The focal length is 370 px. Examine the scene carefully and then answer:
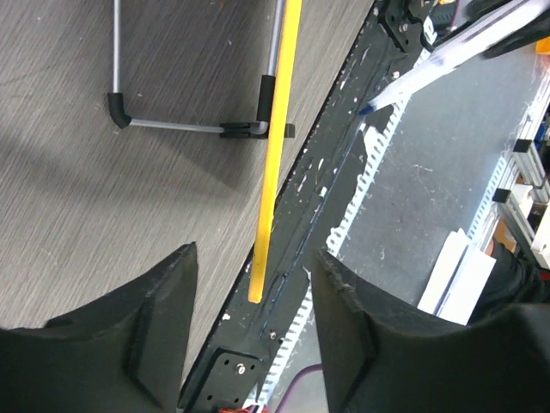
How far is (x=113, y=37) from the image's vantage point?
262 mm

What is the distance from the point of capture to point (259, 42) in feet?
1.12

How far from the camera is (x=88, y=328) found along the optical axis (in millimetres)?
65

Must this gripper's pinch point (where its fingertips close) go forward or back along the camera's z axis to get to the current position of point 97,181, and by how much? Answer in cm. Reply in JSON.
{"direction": "forward", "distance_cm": 12.7}

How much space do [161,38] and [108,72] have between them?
50 millimetres

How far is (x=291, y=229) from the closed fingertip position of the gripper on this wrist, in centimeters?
27.2

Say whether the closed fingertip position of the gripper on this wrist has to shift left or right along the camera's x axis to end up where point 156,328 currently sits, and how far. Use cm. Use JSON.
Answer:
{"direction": "left", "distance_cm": 1.9}

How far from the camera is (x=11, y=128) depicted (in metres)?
0.23

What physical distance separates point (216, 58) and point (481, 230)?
2.166ft

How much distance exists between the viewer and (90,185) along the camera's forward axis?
274 millimetres

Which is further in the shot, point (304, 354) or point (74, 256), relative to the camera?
point (304, 354)

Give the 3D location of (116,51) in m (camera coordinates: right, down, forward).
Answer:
(-0.115, -0.113, 0.264)

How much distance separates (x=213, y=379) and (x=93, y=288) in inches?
6.69

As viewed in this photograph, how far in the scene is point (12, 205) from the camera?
0.24 meters

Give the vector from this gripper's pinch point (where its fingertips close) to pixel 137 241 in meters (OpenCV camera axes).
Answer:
(-0.107, 0.010, 0.157)

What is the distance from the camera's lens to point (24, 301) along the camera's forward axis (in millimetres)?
260

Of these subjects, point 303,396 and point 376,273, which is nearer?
point 303,396

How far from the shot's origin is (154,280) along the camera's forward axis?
10.2 centimetres

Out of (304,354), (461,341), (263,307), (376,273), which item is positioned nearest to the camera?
(461,341)

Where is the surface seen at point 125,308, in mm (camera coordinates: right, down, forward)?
(-34, 23, 82)

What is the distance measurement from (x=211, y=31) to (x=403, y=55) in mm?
276

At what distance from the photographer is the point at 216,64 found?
0.32 m

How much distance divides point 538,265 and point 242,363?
93.5 cm

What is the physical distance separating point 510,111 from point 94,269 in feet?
2.54

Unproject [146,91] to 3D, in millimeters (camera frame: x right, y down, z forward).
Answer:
(-100, -90, 285)

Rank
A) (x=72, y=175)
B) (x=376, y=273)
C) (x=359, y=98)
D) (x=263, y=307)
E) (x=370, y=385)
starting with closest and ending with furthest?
1. (x=370, y=385)
2. (x=72, y=175)
3. (x=263, y=307)
4. (x=359, y=98)
5. (x=376, y=273)

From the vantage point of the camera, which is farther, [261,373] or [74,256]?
[261,373]
